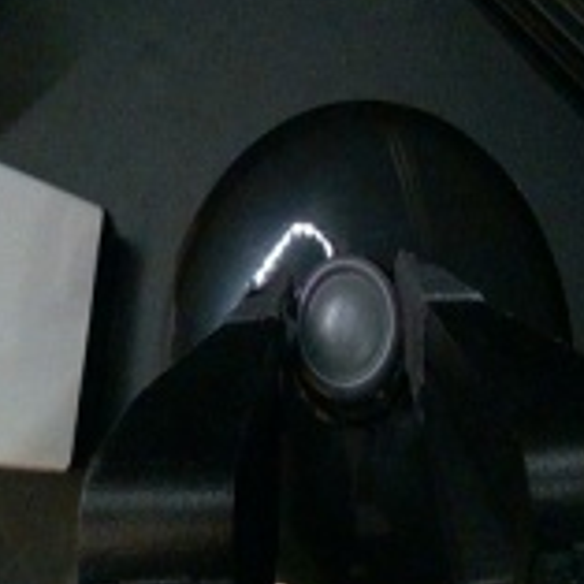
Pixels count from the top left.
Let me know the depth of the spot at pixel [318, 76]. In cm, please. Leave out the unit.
26.2
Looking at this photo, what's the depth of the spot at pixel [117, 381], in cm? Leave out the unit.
24.2
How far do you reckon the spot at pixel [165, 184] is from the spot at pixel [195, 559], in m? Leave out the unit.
0.201
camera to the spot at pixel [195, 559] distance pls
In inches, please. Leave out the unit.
2.9
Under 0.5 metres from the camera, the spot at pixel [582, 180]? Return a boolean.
True
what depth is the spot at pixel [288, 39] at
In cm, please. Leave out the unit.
26.9
